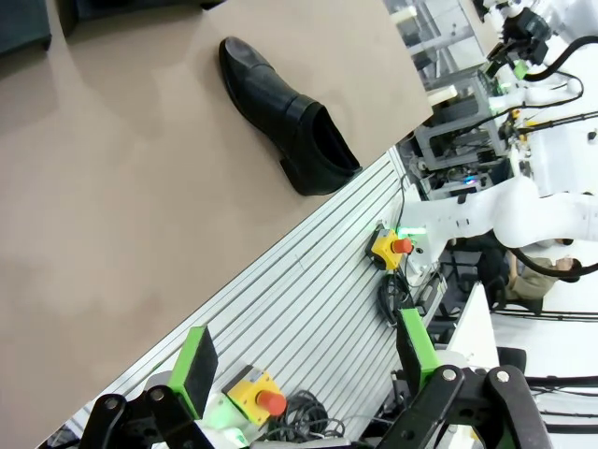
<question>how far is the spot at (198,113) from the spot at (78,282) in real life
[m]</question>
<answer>about 0.258 meters</answer>
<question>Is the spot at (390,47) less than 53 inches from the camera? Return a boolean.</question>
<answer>true</answer>
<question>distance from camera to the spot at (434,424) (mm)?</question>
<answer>about 74 millimeters</answer>
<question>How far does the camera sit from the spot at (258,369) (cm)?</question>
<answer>about 55.6 centimeters</answer>
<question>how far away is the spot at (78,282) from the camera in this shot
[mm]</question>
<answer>about 299 millimeters</answer>
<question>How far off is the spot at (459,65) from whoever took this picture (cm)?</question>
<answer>about 311.4 centimeters</answer>
